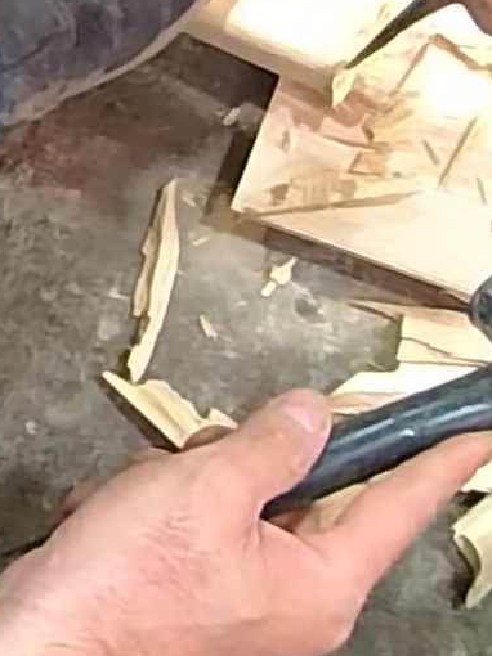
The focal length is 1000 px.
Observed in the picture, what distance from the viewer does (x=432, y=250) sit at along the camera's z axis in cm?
50.9

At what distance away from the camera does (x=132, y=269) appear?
53.1 cm

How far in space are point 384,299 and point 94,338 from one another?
154mm

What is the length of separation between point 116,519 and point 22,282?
273 millimetres

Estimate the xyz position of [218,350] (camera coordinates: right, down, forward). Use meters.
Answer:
(-0.014, 0.011, 0.526)

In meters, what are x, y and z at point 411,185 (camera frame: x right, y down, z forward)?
(0.085, -0.073, 0.507)

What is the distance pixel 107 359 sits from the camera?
52.4 cm

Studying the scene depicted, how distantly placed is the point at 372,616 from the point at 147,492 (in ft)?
0.877

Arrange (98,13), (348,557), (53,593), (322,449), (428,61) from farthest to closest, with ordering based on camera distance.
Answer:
(428,61), (98,13), (322,449), (348,557), (53,593)

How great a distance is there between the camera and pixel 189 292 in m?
0.531

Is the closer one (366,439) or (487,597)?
(366,439)

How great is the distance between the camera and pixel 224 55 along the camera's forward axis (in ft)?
1.766

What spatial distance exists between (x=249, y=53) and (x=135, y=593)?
0.313 m

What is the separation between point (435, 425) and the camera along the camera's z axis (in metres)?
0.354

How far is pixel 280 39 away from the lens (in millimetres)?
489

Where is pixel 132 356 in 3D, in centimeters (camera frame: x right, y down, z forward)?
(-5.8, 1.4, 51.9)

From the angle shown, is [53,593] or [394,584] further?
[394,584]

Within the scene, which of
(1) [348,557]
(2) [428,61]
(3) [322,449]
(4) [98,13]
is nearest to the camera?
(1) [348,557]

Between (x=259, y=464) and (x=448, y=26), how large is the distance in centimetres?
29.9

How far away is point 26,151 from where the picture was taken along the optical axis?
0.537m

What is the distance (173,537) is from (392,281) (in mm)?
283

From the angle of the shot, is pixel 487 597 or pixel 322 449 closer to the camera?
pixel 322 449

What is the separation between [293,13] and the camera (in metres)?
0.489
